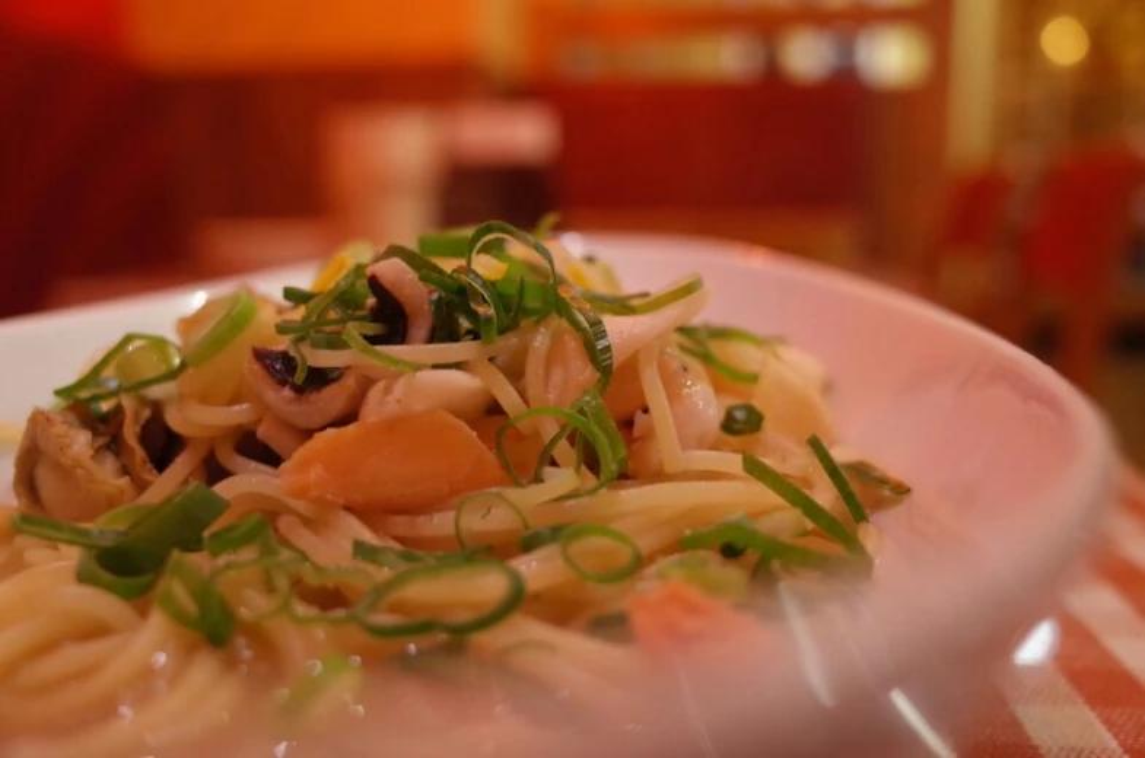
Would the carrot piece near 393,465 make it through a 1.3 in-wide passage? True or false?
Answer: true
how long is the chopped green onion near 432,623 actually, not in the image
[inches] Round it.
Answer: 1 in
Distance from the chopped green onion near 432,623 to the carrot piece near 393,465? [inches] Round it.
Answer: 2 in
